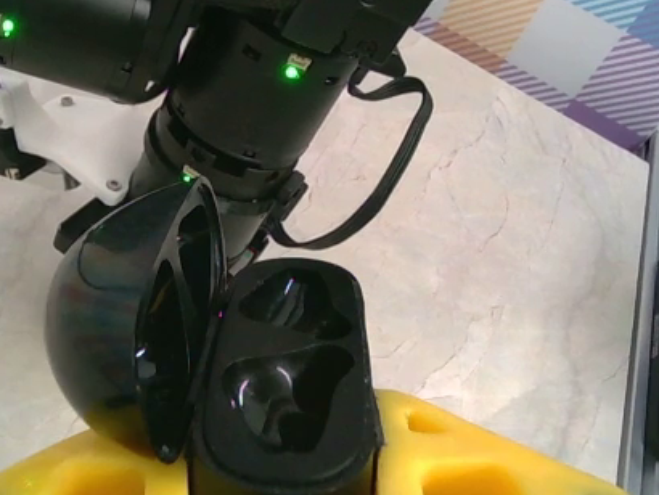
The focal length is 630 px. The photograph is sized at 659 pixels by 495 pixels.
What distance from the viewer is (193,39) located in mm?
204

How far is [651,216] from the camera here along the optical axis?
1.923 feet

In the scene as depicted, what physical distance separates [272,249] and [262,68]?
0.688 feet

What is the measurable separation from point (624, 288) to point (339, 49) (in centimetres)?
40.9

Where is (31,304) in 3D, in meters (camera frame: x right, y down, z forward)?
(-0.156, 0.030, 0.322)

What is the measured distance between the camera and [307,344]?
0.08 metres

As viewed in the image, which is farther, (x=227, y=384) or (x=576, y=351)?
(x=576, y=351)

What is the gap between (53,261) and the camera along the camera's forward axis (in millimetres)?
342

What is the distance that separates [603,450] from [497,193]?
0.690 feet

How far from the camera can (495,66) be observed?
2.386 ft

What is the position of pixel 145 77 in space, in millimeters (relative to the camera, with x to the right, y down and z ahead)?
(-57, -53, 189)

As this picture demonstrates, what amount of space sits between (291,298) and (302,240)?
32.2 centimetres

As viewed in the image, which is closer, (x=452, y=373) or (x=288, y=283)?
(x=288, y=283)

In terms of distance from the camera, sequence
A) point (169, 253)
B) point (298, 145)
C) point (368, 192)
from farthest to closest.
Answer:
point (368, 192) → point (298, 145) → point (169, 253)

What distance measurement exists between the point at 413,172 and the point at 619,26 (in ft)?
1.06

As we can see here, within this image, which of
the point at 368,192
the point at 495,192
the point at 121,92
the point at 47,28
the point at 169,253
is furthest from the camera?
the point at 495,192

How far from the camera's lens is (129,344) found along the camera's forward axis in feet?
0.20

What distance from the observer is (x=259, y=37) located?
18.4cm

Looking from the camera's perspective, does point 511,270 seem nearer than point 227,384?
No

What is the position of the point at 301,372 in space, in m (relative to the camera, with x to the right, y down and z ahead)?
(-0.004, 0.015, 0.079)

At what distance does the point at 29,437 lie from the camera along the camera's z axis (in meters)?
0.28

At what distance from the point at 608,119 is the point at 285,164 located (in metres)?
0.59

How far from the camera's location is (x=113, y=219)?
7.6cm
